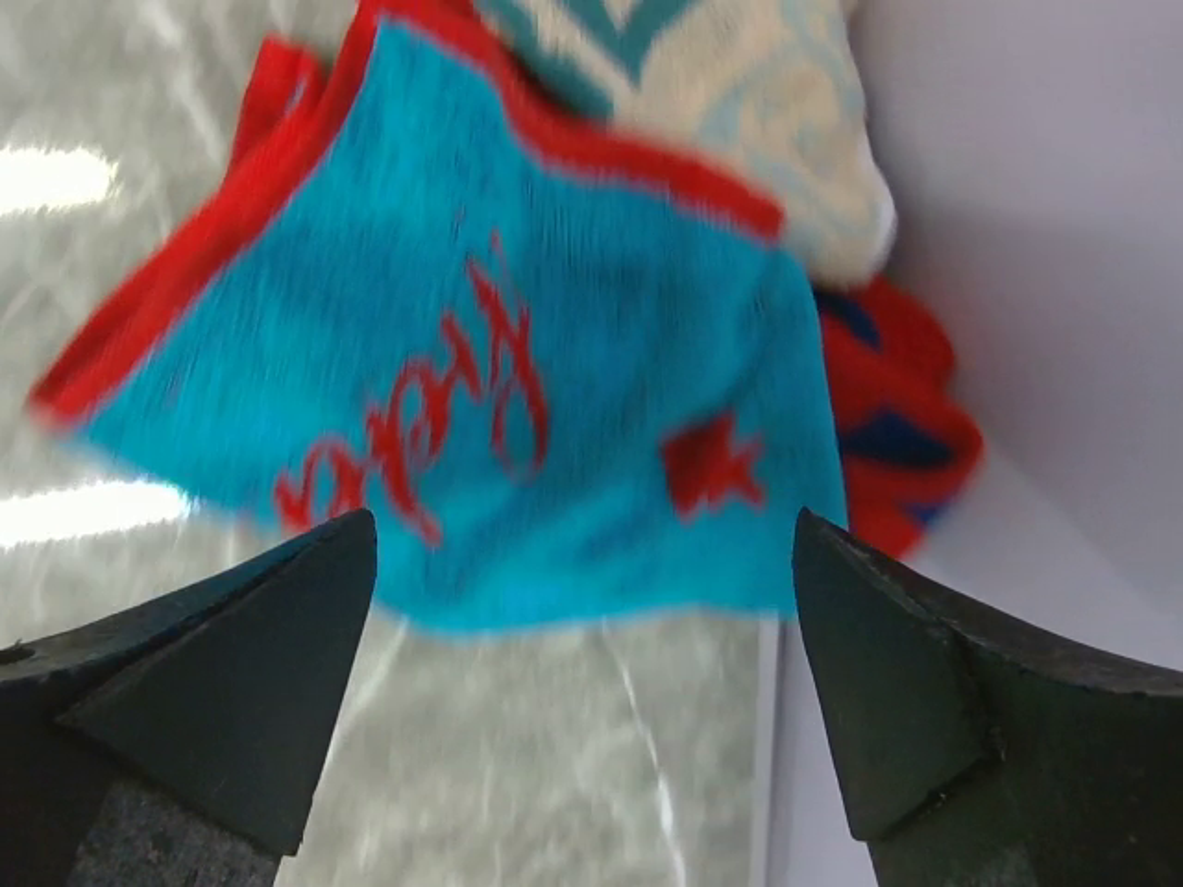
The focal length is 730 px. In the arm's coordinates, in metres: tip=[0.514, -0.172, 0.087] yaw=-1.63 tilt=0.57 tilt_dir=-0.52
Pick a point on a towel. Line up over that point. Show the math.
Towel: pixel (474, 315)
Going straight down, the gripper lands at: (556, 482)
Error right in the picture ≈ -0.015 m
Error up in the picture ≈ 0.039 m
Picture right, in the arm's axes = (cos(yaw), sin(yaw)) = (cos(-1.63), sin(-1.63)) = (-0.059, -0.998)
Picture up, in the arm's axes = (-sin(yaw), cos(yaw)) = (0.998, -0.059)
Move = error right * picture right + error up * picture up = -0.015 * (-0.059, -0.998) + 0.039 * (0.998, -0.059) = (0.040, 0.013) m
Goal = tip + move = (0.514, -0.172) + (0.040, 0.013) = (0.554, -0.159) m
Distance to move = sqrt(0.040^2 + 0.013^2) = 0.042 m
Lined up already (within 0.02 m)? 0.042 >= 0.02, so no
